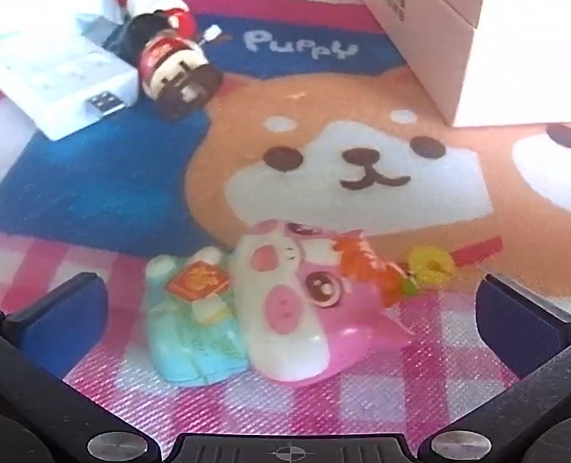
| the white adapter observed depth | 23.3 cm |
| pink pig toy position in the image | (294, 308) |
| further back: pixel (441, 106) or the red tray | red tray not found |
